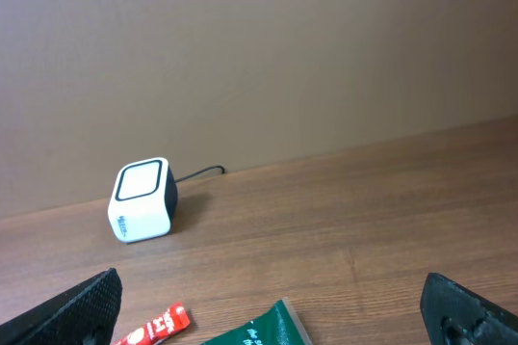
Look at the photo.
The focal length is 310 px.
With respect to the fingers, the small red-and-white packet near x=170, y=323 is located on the left.
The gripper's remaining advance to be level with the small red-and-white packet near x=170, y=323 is 14.8cm.
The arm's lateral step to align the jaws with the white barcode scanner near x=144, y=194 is 19.4cm left.
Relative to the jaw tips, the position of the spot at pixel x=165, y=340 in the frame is lower.
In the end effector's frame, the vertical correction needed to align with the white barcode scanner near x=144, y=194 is 15.5cm down.
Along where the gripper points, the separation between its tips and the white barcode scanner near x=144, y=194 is 34.2cm.
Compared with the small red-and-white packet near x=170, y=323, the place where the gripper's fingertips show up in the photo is higher.
